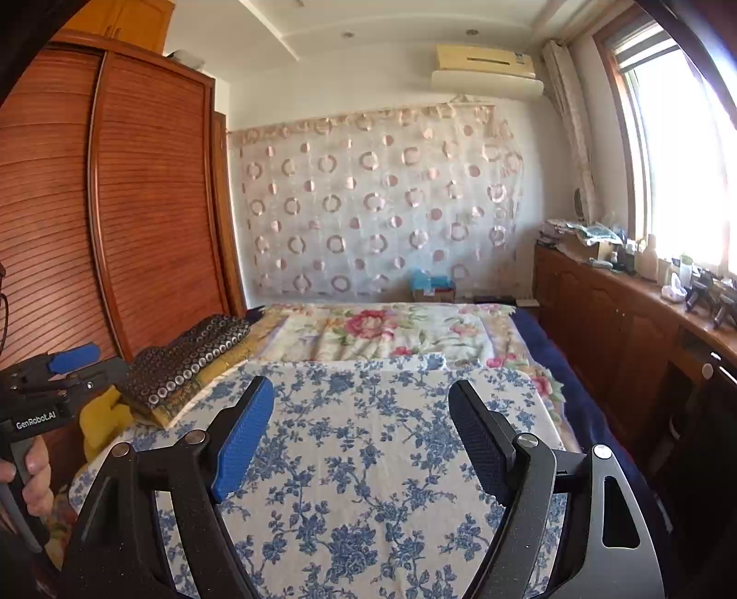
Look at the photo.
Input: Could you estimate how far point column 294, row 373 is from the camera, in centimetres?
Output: 52.1 centimetres from the camera.
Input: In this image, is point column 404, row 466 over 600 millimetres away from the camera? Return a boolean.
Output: False
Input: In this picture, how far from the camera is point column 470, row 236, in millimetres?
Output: Estimated at 1956 millimetres.
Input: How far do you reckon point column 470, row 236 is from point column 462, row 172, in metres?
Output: About 0.483 metres, straight-line.
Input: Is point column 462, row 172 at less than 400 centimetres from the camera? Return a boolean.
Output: True
